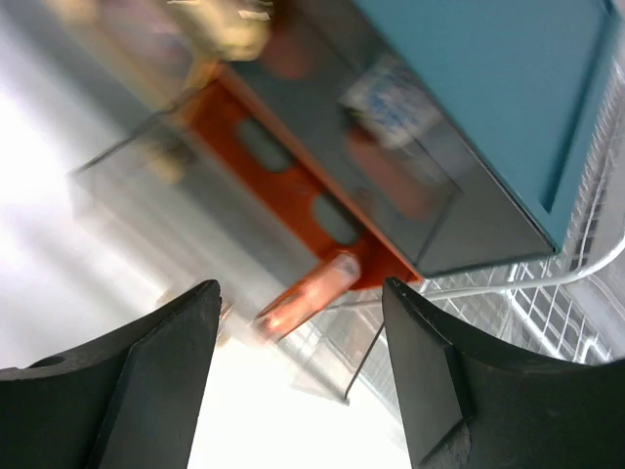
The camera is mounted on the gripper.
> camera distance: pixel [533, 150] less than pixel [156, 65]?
yes
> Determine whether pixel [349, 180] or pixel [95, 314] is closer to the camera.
pixel [349, 180]
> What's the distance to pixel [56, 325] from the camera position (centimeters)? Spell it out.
twenty-six centimetres
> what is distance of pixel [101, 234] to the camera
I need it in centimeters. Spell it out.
twenty-eight centimetres
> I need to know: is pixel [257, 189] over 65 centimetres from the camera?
no
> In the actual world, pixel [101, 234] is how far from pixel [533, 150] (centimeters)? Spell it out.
twenty-eight centimetres
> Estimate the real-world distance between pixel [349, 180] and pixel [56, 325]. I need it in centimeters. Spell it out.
twenty-two centimetres
